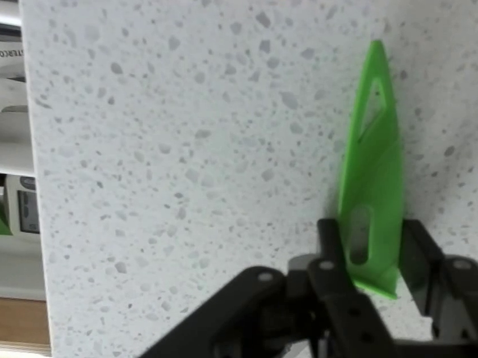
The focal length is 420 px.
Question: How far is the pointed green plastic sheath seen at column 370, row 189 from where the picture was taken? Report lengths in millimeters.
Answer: ~159 mm

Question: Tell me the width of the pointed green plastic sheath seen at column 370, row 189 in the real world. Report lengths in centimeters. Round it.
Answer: ~2 cm

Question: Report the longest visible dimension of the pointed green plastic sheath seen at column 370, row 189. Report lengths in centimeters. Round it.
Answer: ~9 cm

